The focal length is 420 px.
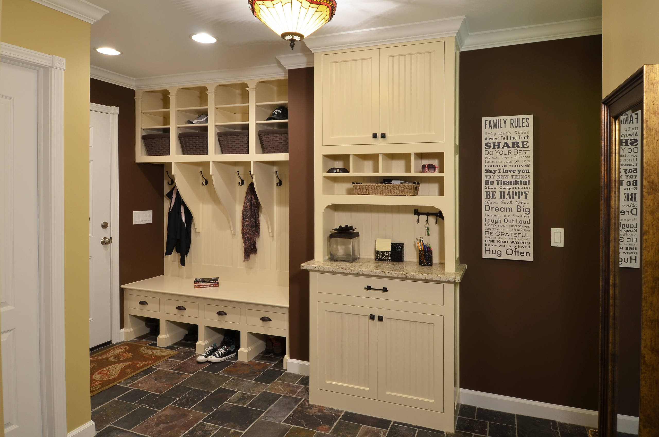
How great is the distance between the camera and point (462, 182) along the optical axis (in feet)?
9.13

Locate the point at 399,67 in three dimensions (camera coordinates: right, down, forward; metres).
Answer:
(0.44, -0.94, 2.59)

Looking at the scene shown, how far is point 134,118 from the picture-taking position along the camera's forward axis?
392cm

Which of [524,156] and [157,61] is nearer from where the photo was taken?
[524,156]

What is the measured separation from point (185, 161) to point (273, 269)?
1.26 meters

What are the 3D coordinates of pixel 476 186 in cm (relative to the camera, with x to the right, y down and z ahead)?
(97, -21, 275)

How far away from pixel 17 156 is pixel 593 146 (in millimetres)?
3176

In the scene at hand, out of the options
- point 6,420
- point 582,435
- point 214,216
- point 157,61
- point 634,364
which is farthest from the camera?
point 214,216

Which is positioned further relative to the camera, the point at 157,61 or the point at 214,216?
the point at 214,216

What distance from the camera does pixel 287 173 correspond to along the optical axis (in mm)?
3783

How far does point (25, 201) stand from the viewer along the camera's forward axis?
6.90ft

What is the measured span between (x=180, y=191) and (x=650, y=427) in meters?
3.66

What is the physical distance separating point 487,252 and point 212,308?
2.29 m

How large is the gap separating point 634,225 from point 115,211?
3.82 meters

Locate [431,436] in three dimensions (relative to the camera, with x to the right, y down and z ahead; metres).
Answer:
(0.59, 1.27, 2.43)

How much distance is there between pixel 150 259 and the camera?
4.17m

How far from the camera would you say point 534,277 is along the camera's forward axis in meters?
2.65

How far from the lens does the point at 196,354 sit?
3615 millimetres

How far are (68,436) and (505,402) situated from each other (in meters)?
2.62

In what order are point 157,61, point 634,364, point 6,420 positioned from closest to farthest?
point 634,364 → point 6,420 → point 157,61

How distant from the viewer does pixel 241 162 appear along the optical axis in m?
3.89

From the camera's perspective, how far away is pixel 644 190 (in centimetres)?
132

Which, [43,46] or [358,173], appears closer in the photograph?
[43,46]
